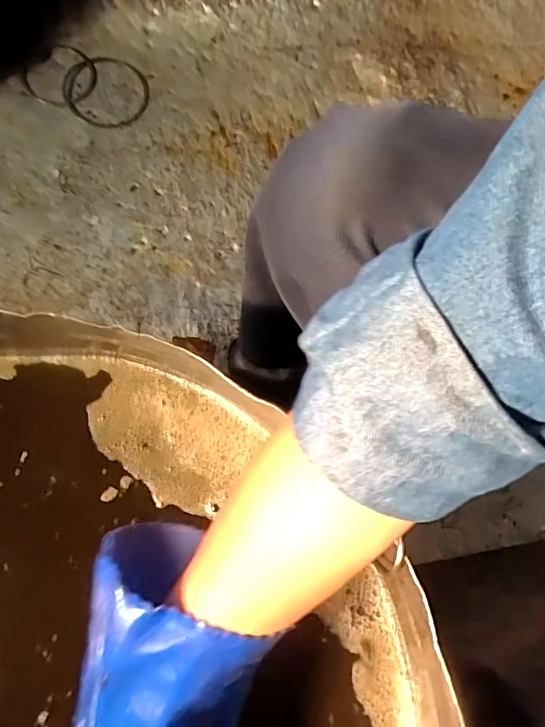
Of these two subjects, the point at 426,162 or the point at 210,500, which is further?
the point at 210,500

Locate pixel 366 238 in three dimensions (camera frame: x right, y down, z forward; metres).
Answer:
(0.049, -0.064, 0.272)

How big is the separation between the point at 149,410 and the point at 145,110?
26.77 inches

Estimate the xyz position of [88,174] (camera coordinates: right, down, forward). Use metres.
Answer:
(-0.304, -0.313, 0.871)

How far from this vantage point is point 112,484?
0.432 m

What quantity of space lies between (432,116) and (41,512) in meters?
0.395

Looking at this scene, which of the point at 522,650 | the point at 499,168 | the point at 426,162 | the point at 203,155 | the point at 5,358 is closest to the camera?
the point at 499,168

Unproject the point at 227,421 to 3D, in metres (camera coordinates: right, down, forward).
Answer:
(-0.039, 0.050, 0.457)

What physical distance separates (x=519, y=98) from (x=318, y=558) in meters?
0.998

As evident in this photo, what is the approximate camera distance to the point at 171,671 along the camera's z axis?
9.98 inches

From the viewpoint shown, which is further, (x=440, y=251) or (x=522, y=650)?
(x=522, y=650)

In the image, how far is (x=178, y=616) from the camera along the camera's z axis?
0.250 metres

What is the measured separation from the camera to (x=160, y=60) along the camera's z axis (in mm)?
946

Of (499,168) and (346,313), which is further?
(346,313)

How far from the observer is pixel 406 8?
0.983 metres

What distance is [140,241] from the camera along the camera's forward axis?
2.734 ft

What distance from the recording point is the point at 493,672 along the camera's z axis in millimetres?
682

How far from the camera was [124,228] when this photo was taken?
84.3cm

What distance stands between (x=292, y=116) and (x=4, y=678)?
35.01 inches

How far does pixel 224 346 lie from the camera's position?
769 mm

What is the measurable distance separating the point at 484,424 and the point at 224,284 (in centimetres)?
68.1

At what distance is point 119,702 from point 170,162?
0.814 m

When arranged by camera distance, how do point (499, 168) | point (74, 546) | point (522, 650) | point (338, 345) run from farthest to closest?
1. point (522, 650)
2. point (74, 546)
3. point (338, 345)
4. point (499, 168)
